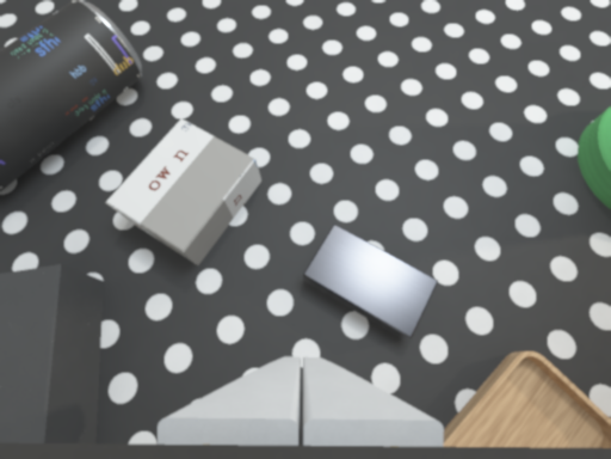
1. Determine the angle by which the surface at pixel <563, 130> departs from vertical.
90 deg
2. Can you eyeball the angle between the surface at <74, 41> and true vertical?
58 deg
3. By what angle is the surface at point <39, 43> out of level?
10 deg
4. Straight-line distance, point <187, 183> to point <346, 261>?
9.7 cm
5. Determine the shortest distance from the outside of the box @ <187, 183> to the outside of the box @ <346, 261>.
5.6 cm
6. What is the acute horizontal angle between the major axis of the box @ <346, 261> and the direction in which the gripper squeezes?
31 deg
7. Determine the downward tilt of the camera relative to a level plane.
69 deg
